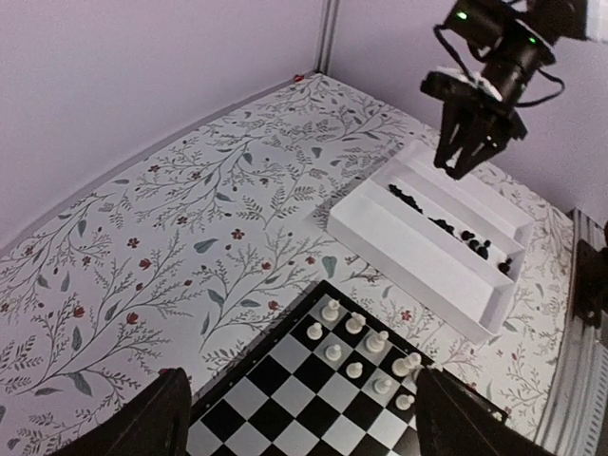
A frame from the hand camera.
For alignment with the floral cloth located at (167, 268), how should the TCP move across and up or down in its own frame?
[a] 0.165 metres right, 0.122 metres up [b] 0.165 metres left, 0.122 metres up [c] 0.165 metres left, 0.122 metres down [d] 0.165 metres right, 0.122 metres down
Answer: [c] 0.165 metres left, 0.122 metres down
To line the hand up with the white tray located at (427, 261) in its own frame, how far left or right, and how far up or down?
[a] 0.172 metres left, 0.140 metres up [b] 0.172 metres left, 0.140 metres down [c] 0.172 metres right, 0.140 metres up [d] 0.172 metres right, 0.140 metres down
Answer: [d] 0.172 metres right, 0.140 metres down
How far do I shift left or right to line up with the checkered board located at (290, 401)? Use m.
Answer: 0.011 metres left
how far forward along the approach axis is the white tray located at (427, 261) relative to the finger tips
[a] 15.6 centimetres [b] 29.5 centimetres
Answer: [b] 29.5 centimetres
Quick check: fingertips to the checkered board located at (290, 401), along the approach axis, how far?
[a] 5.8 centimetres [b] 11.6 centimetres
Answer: [b] 11.6 centimetres
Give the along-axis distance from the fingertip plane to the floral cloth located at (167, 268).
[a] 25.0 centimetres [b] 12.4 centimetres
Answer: [a] 25.0 centimetres
